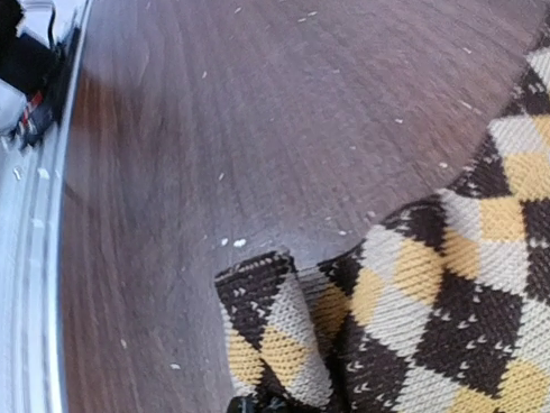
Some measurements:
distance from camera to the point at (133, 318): 15 cm.
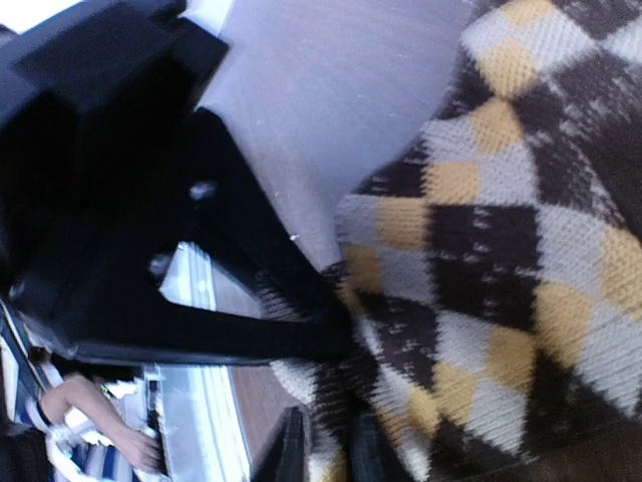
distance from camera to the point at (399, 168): 9 cm.
